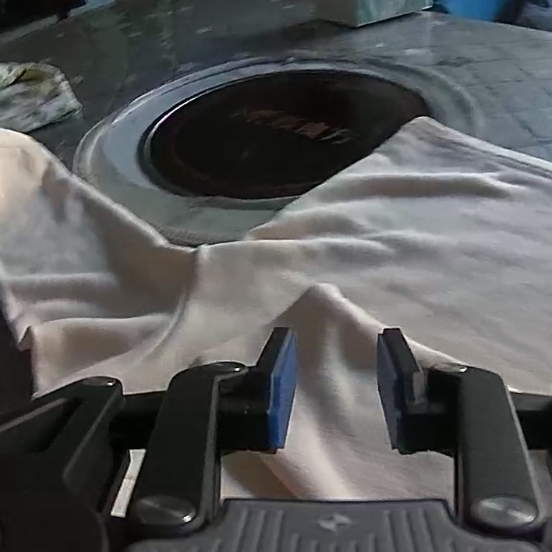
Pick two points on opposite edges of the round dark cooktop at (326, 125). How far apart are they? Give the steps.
Actual span ~ 23.2 cm
Edge pixels: (142, 163), (427, 105)
Span in the image = sqrt((427 - 142)**2 + (163 - 105)**2) = 291 px
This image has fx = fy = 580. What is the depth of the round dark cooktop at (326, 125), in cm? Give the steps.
Distance = focal length * actual span / span in the image = 580 * 23.2 / 291 = 46.2 cm
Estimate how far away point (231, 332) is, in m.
0.258
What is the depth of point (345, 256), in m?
0.299
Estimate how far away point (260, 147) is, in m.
0.430
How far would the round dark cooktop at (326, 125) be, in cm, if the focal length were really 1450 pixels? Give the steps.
Distance = focal length * actual span / span in the image = 1450 * 23.2 / 291 = 115.6 cm
